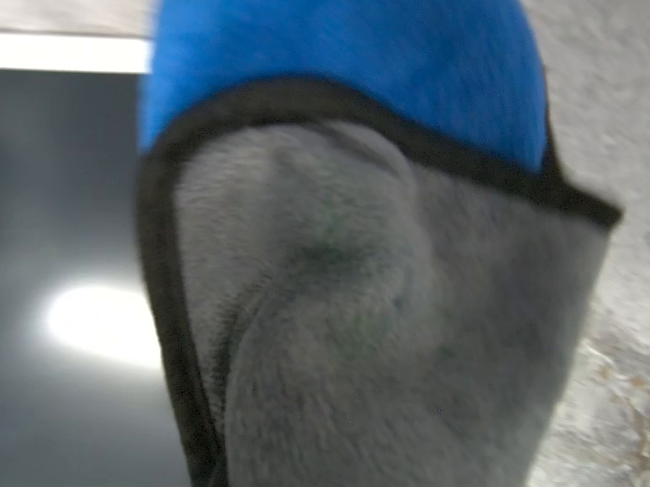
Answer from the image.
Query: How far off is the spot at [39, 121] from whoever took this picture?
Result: 8.0 centimetres
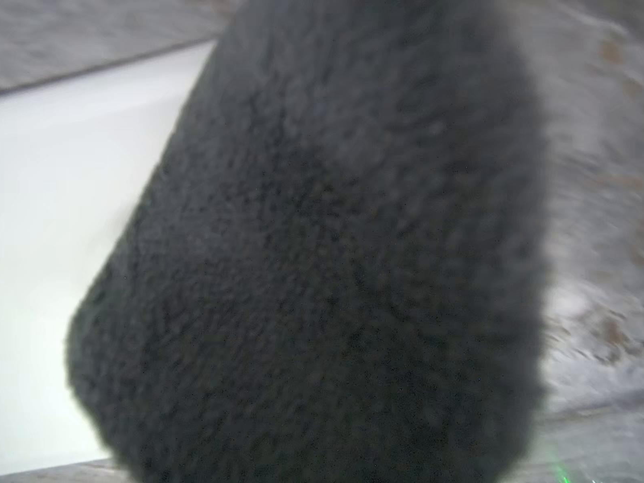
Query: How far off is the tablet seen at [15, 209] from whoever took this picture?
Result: 8.9 centimetres
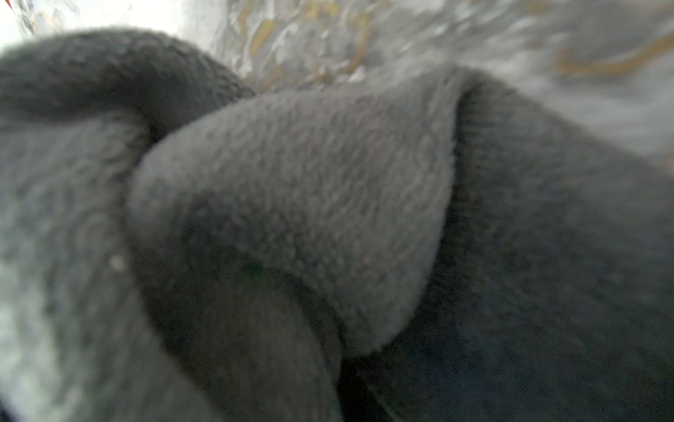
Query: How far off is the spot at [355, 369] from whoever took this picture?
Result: 7.5 centimetres
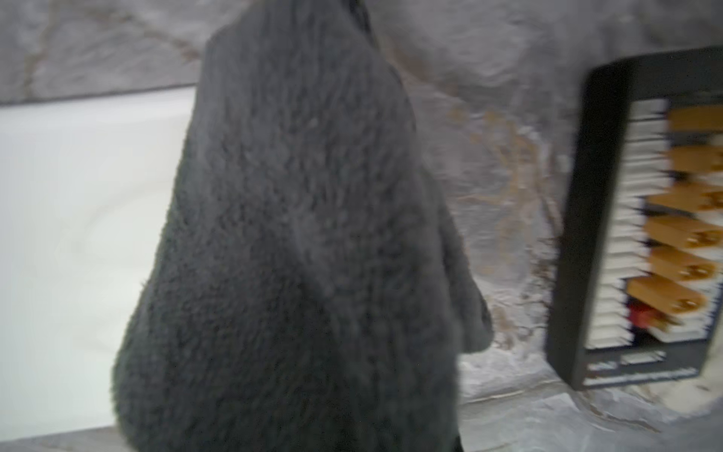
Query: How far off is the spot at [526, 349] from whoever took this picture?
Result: 14.8 centimetres
